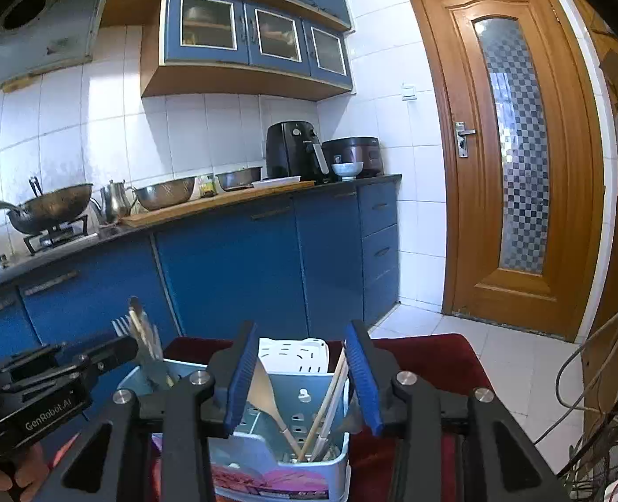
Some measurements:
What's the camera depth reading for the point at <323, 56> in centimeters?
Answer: Roughly 118.9 cm.
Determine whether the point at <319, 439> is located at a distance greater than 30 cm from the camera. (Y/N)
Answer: N.
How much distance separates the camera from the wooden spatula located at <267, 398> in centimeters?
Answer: Roughly 18.6 cm.
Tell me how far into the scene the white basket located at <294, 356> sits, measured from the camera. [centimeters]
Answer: Roughly 29.9 cm.
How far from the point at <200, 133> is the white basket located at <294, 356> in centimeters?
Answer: Roughly 116.9 cm.
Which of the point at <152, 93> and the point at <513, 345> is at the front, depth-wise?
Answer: The point at <152, 93>.
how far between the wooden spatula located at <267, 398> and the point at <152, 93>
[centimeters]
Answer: Roughly 122.6 cm.
